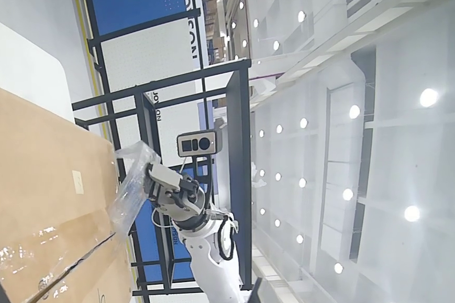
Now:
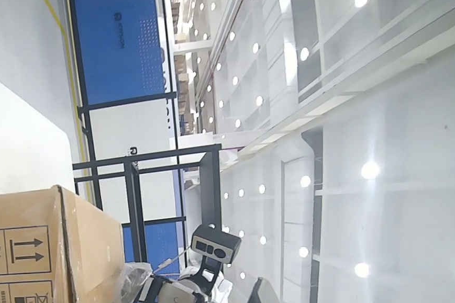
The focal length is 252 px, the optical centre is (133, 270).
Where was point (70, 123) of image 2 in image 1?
[80, 60]
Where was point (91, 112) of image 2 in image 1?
[103, 44]
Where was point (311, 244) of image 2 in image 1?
[357, 185]
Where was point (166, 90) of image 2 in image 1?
[188, 7]
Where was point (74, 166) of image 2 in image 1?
[75, 106]
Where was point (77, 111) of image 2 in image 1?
[87, 45]
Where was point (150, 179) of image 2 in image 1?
[170, 115]
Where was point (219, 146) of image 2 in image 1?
[247, 64]
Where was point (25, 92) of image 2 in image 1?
[26, 28]
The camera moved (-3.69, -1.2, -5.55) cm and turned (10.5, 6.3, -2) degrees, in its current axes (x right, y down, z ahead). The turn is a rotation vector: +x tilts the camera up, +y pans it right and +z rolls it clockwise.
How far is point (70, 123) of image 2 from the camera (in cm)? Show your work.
Same point in image 1: (80, 60)
Lens distortion: too large to triangulate
Depth ≈ 253.1 cm
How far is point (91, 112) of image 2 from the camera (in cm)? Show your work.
Same point in image 1: (103, 44)
Lens distortion: too large to triangulate
Depth ≈ 280.1 cm
